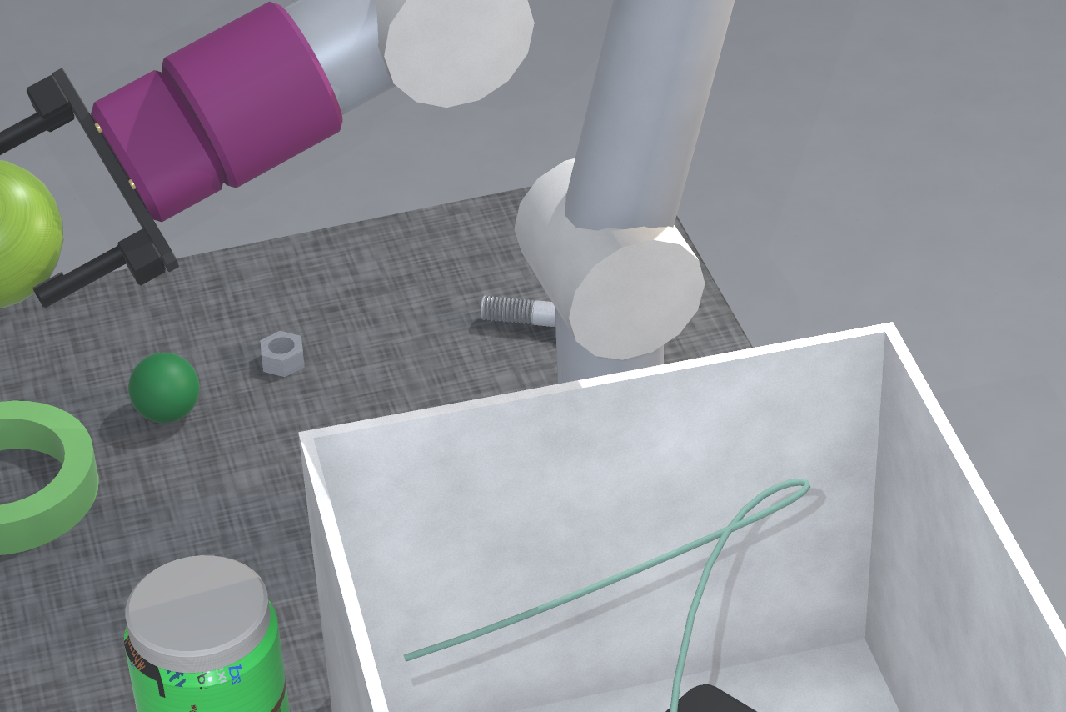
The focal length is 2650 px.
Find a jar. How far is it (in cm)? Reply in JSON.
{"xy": [204, 639], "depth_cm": 128.4}
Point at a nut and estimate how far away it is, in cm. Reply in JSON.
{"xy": [282, 353], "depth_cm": 163.9}
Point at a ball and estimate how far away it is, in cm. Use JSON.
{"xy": [163, 388], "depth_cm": 158.4}
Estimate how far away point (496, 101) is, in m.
3.008
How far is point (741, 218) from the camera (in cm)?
282.3
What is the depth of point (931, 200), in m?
2.836
